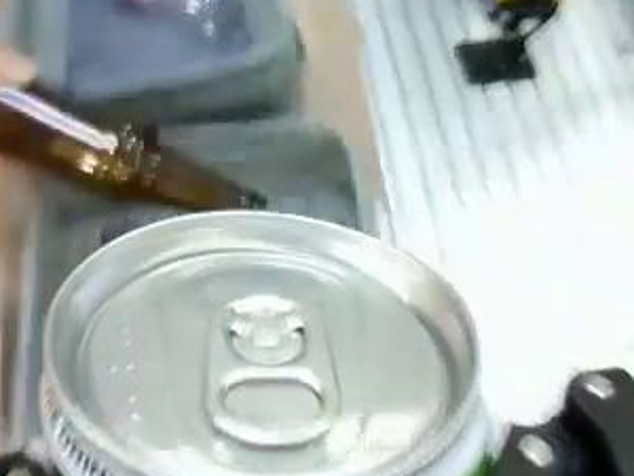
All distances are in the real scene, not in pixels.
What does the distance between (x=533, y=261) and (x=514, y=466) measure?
642mm

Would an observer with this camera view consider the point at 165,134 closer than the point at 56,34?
Yes

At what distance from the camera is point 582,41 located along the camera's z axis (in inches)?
32.57

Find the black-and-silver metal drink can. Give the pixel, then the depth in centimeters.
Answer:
[258, 379], 10.2 centimeters

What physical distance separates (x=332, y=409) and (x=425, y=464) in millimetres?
15

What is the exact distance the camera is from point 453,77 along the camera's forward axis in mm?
800

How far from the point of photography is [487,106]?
78.7cm

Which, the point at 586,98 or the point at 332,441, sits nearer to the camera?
the point at 332,441

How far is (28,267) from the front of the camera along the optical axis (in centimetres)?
47.9

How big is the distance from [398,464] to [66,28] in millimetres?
625

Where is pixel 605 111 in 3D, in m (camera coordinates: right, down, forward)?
(0.316, -0.130, 0.789)

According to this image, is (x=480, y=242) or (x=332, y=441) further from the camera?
(x=480, y=242)

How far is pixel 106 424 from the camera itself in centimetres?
9.3

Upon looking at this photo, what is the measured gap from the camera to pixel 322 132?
0.523m

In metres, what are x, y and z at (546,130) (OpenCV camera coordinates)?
(0.242, -0.108, 0.778)

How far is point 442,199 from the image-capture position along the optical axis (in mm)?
741

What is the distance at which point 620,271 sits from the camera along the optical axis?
0.714 meters

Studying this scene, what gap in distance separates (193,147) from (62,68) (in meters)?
0.176
